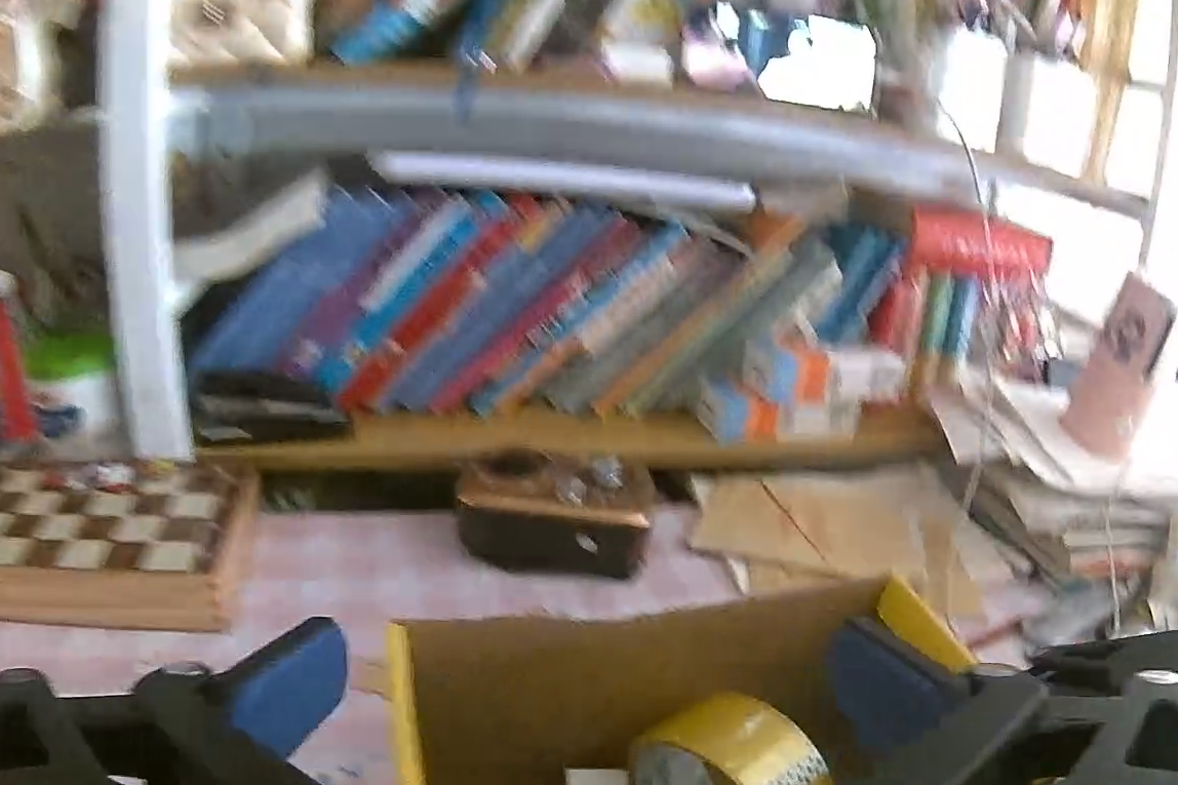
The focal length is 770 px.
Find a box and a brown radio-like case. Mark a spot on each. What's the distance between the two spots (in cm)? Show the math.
Box: at (502, 702), depth: about 31.5 cm
Brown radio-like case: at (524, 507), depth: about 50.4 cm
Gap in the image plane: about 6.9 cm
Depth gap = 50.4 - 31.5 = 18.9 cm
Distance = sqrt(gap in the image plane^2 + depth gap^2) = sqrt(6.9^2 + 18.9^2) = 20.1 cm
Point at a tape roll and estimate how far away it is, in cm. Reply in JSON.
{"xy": [724, 762], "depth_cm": 28.2}
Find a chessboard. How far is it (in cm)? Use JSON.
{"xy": [69, 545], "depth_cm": 40.8}
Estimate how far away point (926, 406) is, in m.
0.70
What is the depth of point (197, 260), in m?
0.50
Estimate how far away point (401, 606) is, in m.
0.48
